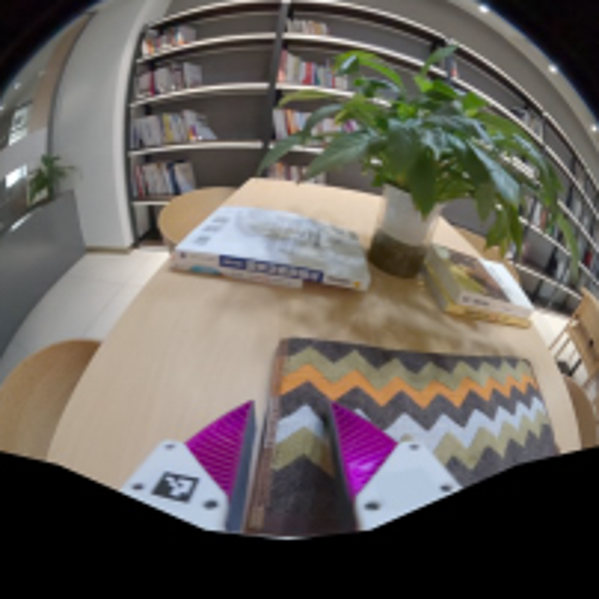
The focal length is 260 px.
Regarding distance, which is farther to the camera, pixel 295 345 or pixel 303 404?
pixel 295 345

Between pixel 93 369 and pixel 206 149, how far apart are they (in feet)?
6.293

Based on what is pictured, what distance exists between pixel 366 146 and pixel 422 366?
0.238 m

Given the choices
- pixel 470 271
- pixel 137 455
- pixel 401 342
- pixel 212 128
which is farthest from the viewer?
pixel 212 128

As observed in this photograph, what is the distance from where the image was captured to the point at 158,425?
0.167 m

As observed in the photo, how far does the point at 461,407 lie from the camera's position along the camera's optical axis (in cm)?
19.4

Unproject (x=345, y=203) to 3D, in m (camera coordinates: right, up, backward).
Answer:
(0.132, 0.273, -0.694)

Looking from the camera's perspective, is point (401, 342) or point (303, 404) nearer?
point (303, 404)

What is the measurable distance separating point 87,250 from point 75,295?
0.709 m

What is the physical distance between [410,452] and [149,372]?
21.9 cm

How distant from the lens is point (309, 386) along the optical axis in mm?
203

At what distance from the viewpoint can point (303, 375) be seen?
21.2 cm

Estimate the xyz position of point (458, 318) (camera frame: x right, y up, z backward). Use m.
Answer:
(0.228, -0.026, -0.321)

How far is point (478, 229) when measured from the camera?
6.111 feet

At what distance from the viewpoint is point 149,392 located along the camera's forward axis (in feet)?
0.615

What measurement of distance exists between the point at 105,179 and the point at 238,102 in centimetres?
114.7

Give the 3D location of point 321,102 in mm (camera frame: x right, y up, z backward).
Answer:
(167, 1337, -1371)

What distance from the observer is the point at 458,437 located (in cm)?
16.9

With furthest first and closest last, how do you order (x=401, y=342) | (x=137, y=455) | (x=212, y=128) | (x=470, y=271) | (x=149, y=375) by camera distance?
(x=212, y=128) > (x=470, y=271) > (x=401, y=342) > (x=149, y=375) > (x=137, y=455)

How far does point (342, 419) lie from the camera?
0.130 m

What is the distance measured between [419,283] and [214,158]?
1.833m

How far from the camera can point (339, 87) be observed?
118.6 cm

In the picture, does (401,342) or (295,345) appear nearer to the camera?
(295,345)
